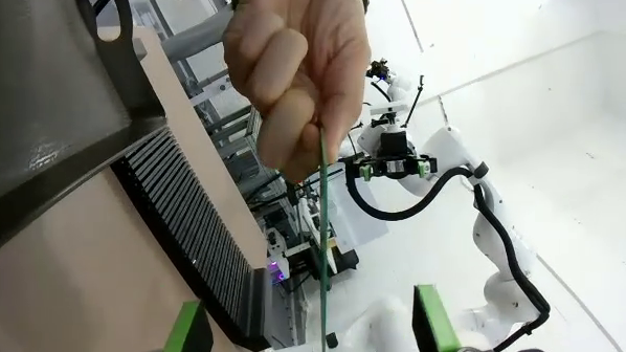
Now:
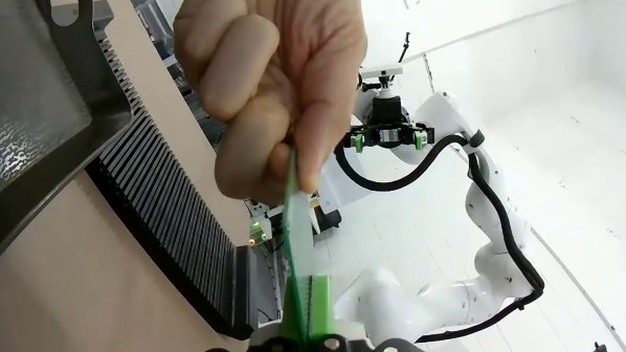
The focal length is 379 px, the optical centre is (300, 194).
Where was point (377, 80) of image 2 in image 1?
[385, 116]
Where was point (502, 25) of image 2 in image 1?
[515, 65]
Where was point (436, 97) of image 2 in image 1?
[440, 132]
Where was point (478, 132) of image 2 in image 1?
[482, 164]
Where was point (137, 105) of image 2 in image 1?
[167, 133]
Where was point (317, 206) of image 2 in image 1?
[334, 247]
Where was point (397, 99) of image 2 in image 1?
[403, 133]
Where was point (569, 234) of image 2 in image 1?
[585, 269]
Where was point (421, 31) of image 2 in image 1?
[435, 74]
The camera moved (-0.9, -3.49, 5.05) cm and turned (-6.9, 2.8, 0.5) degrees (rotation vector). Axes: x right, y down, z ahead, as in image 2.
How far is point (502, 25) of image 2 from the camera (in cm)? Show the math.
Same point in image 1: (515, 65)
Lens distortion: too large to triangulate
Depth ≈ 393.3 cm
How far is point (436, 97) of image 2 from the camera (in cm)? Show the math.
Same point in image 1: (440, 132)
Lens distortion: too large to triangulate
Depth ≈ 75.3 cm
